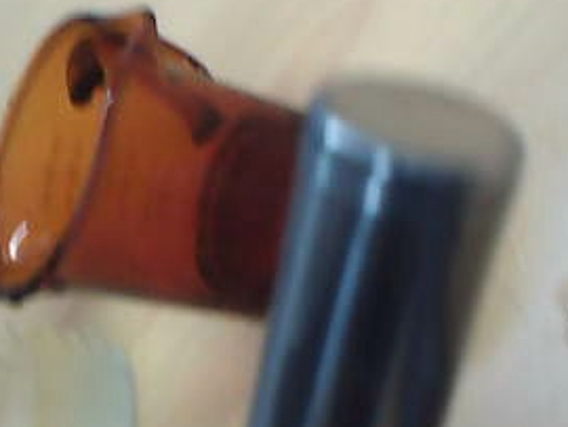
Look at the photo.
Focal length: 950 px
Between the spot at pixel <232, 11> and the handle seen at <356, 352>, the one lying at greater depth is the spot at pixel <232, 11>.
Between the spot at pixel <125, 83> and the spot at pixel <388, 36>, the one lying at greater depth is the spot at pixel <388, 36>.
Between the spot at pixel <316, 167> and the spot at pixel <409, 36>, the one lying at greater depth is the spot at pixel <409, 36>.
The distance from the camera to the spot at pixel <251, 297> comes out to 20.9 cm.
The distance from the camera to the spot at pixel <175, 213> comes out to 18.7 cm.
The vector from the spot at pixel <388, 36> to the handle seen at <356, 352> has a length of 14.3 cm.
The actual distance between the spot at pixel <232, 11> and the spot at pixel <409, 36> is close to 8.3 cm.
